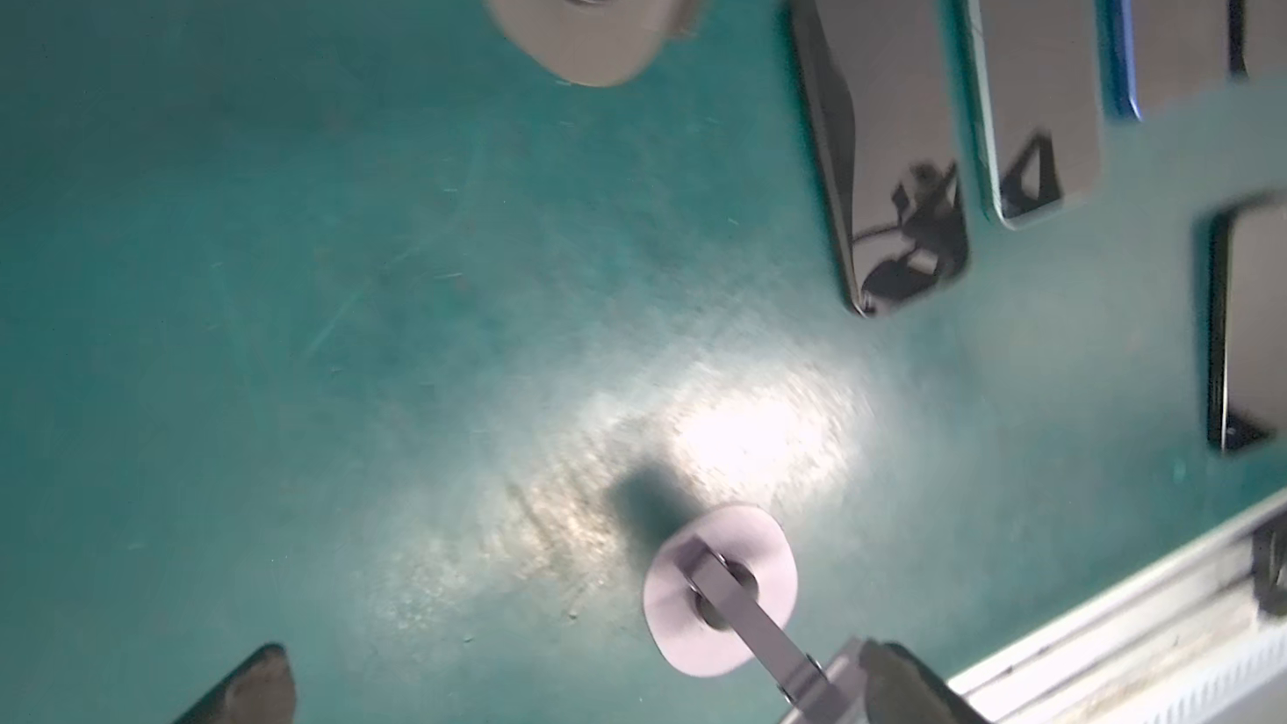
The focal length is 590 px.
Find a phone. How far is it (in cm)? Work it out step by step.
Position in the image: (1264, 237)
Edges: (1253, 443), (1267, 196)
Size in pixels = √((1267 − 1253)² + (443 − 196)²) = 247 px
True size ≈ 15.0 cm
Distance = focal length × true size / size in pixels = 590 × 15.0 / 247 = 35.8 cm
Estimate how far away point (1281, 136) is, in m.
0.357
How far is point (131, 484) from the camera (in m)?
0.223
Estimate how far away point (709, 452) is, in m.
0.286
